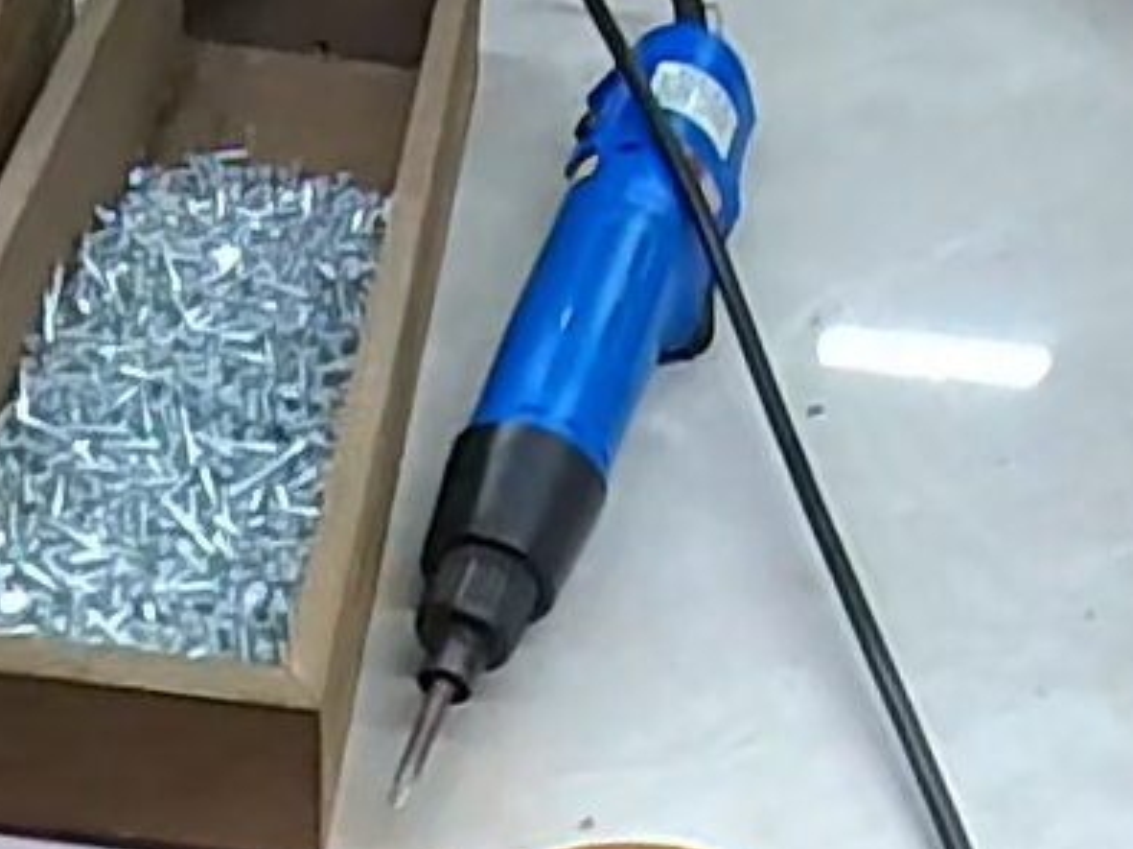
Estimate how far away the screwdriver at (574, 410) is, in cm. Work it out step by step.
Edges: (703, 24), (401, 802)
Real size across the view ≈ 22.0 cm
Apparent size = sqrt((703 - 401)^2 + (802 - 24)^2) = 835 px
Focal length ≈ 1730 px
Distance = focal length * real size / apparent size = 1730 * 22.0 / 835 = 45.6 cm
